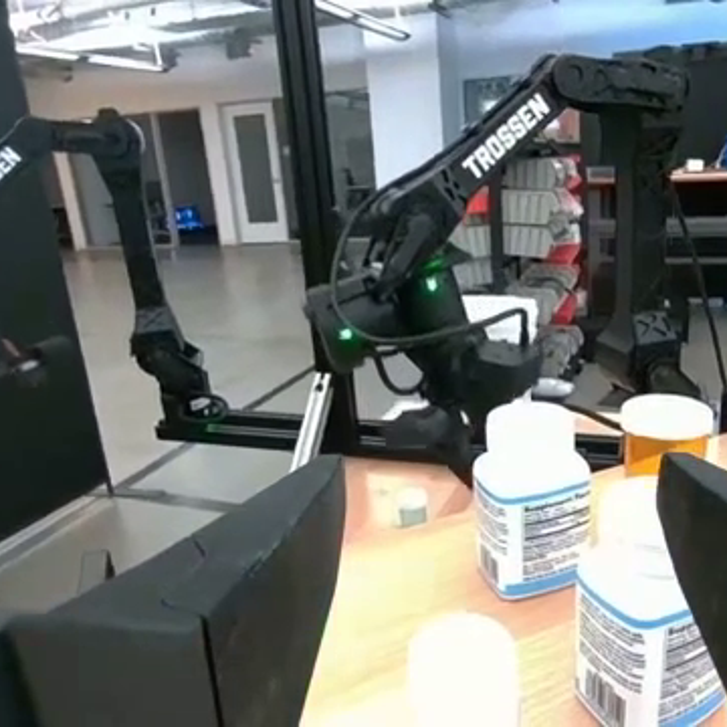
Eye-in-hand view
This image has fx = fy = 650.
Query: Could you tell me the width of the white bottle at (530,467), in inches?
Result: 2 in
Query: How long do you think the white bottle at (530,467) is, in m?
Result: 0.09 m
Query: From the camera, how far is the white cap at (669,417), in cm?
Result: 33 cm
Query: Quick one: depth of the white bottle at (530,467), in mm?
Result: 281 mm
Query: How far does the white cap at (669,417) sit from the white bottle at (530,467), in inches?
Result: 4 in
